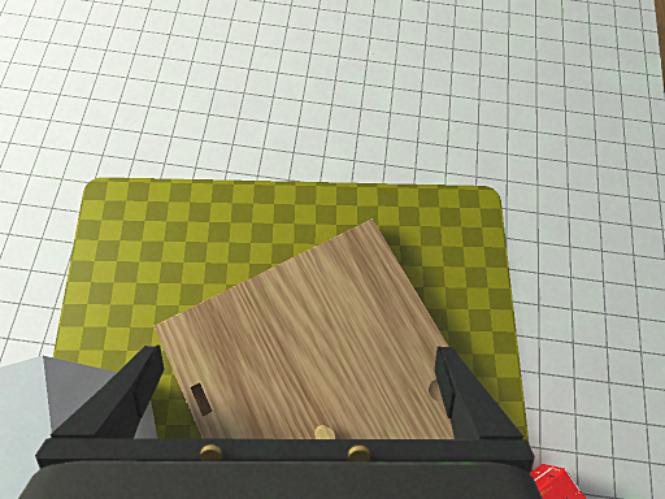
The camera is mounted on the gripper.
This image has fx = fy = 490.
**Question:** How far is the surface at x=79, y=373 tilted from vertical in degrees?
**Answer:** 0

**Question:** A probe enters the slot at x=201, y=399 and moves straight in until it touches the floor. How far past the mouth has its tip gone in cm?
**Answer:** 1.1

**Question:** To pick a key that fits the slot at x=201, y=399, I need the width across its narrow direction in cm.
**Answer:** 0.7

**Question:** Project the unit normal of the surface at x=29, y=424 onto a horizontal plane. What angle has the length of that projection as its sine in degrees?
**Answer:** 0

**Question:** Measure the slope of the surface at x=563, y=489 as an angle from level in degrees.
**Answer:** 0

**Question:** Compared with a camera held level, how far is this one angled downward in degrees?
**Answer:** 71

